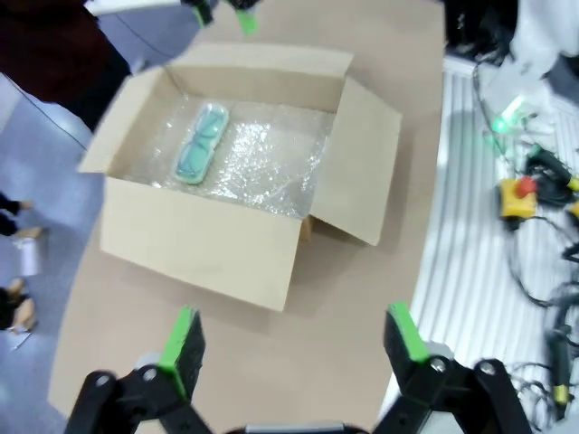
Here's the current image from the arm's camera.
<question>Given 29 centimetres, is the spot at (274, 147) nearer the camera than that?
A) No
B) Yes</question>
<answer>A)</answer>
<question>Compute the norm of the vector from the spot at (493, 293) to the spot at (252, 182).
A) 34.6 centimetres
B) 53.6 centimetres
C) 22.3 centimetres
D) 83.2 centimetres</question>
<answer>B)</answer>
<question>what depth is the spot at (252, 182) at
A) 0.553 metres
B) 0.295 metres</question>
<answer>A)</answer>
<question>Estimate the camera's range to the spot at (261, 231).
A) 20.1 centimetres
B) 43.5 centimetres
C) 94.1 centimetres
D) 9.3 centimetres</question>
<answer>B)</answer>
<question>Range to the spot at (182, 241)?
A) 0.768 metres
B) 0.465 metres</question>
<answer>B)</answer>
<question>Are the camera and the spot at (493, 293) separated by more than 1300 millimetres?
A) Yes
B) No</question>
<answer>B)</answer>
